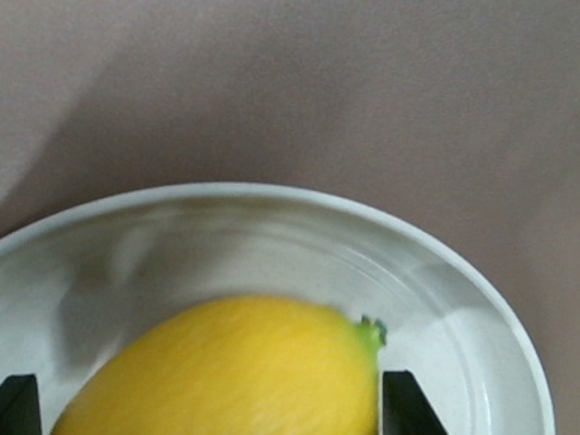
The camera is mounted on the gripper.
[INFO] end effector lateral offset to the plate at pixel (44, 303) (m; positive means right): -0.044
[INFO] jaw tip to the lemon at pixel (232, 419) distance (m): 0.045
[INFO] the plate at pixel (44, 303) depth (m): 0.155
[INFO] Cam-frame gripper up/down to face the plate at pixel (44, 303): up
